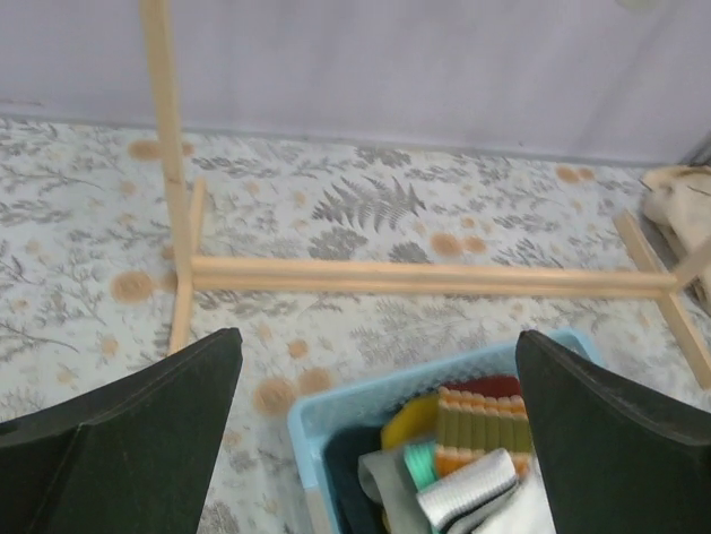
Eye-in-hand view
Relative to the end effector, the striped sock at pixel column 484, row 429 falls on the right.
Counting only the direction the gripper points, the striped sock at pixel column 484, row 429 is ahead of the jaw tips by seven centimetres.
